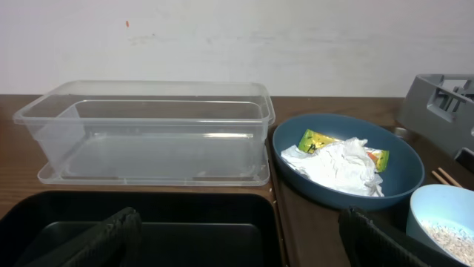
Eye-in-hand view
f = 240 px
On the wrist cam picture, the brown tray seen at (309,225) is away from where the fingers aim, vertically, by 15 cm down.
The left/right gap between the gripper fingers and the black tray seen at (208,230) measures 3 cm to the left.
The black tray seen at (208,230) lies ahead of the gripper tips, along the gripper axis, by 13 cm.
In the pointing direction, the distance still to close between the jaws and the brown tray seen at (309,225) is 14 cm.
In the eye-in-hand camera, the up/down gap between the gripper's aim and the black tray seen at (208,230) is 15 cm down.
